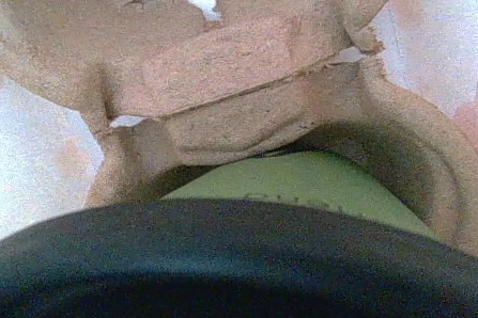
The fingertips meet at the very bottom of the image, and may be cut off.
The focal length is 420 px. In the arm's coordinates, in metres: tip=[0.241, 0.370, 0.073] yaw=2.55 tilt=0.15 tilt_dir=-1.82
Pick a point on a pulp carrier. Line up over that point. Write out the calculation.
Pulp carrier: at (219, 62)
Spot straight below the gripper: (255, 202)
Gap right in the image ≈ -0.007 m
Gap up in the image ≈ 0.053 m
Image right, in the arm's axes = (cos(yaw), sin(yaw)) = (cos(2.55), sin(2.55)) = (-0.830, 0.558)
Image up, in the arm's axes = (-sin(yaw), cos(yaw)) = (-0.558, -0.830)
Move = gap right * image right + gap up * image up = -0.007 * (-0.830, 0.558) + 0.053 * (-0.558, -0.830) = (-0.024, -0.048) m
Goal = tip + move = (0.241, 0.370) + (-0.024, -0.048) = (0.217, 0.322) m
Length of the move = sqrt((-0.024)^2 + (-0.048)^2) = 0.054 m
Lined up already (within 0.02 m)? 0.054 >= 0.02, so no
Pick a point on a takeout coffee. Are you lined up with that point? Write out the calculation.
Takeout coffee: at (219, 306)
Spot straight below the gripper: (255, 202)
Gap right in the image ≈ -0.002 m
Gap up in the image ≈ 0.028 m, ignoring height (the point only appears below the landing spot because of the viewpoint)
Image right, in the arm's axes = (cos(yaw), sin(yaw)) = (cos(2.55), sin(2.55)) = (-0.830, 0.558)
Image up, in the arm's axes = (-sin(yaw), cos(yaw)) = (-0.558, -0.830)
Move = gap right * image right + gap up * image up = -0.002 * (-0.830, 0.558) + 0.028 * (-0.558, -0.830) = (-0.014, -0.024) m
Goal = tip + move = (0.241, 0.370) + (-0.014, -0.024) = (0.227, 0.346) m
Length of the move = sqrt((-0.014)^2 + (-0.024)^2) = 0.028 m
Lined up (within 0.02 m)? 0.028 >= 0.02, so no
